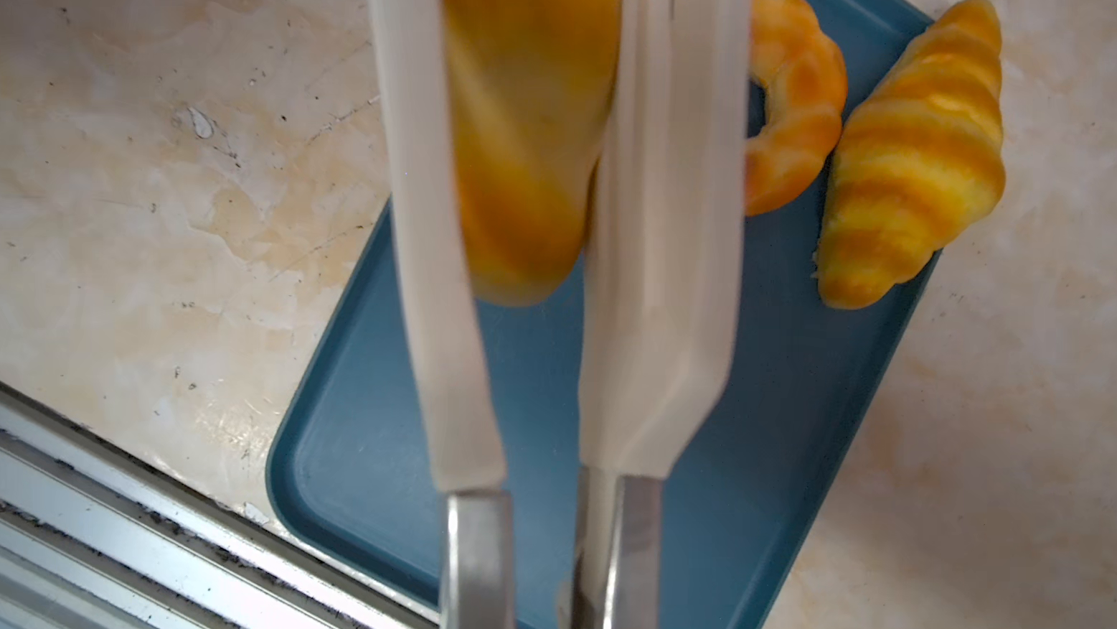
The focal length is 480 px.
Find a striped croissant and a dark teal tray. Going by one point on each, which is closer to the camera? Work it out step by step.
Striped croissant: pixel (917, 178), depth ≈ 22.3 cm
Dark teal tray: pixel (353, 495), depth ≈ 25.2 cm
Depths: 22.3 < 25.2
Answer: striped croissant
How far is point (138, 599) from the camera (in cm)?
24.9
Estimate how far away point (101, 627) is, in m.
0.25
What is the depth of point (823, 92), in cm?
23.6
